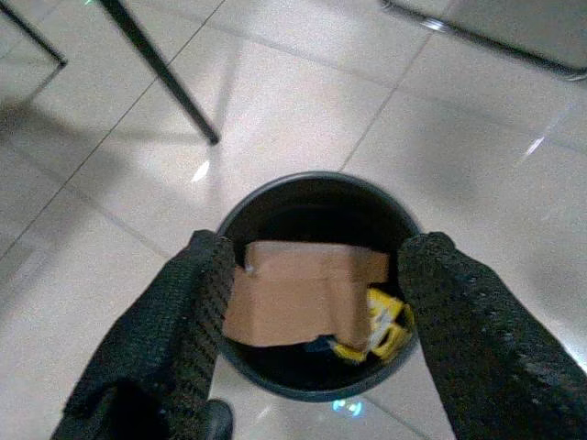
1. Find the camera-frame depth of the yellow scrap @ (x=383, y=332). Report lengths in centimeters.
48 centimeters
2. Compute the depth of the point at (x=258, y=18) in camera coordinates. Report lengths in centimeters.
94 centimeters
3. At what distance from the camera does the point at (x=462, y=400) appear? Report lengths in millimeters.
72 millimeters
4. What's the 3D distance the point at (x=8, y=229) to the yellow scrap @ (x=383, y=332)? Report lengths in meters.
0.88 meters
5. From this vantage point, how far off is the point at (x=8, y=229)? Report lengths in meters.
0.86 meters
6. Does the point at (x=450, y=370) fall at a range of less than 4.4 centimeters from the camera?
No
